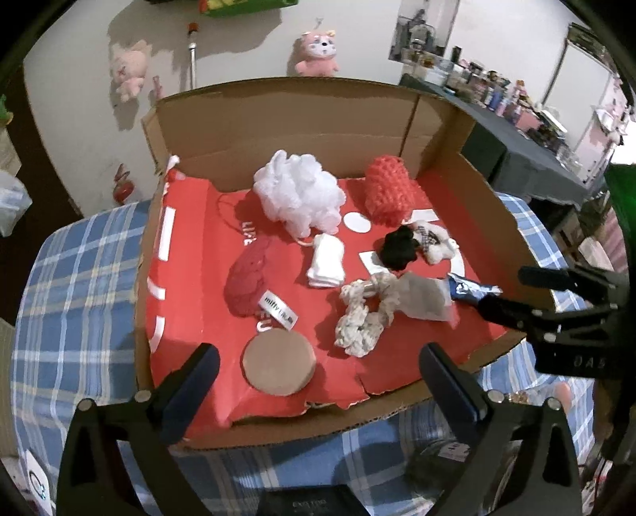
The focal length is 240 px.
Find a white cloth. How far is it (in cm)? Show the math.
Position in the image: (325, 273)
Opposite edges: (325, 233), (325, 287)
Span in pixels = 287 - 233 = 54 px
Physical span: about 4.9 cm
Distance from the camera = focal length * physical span / span in pixels = 240 * 4.9 / 54 = 21.8 cm
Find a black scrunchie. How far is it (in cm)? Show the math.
Position in the image: (398, 249)
Opposite edges: (389, 233), (407, 264)
Span in pixels = sqrt((407 - 389)^2 + (264 - 233)^2) = 36 px
Physical span: about 3.6 cm
Distance from the camera = focal length * physical span / span in pixels = 240 * 3.6 / 36 = 24.0 cm
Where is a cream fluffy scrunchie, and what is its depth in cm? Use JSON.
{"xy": [358, 328], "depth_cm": 17.9}
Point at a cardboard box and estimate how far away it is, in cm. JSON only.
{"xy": [223, 131], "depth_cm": 20.3}
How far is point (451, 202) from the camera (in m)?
0.29
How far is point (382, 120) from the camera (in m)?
0.23
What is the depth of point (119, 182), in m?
0.86
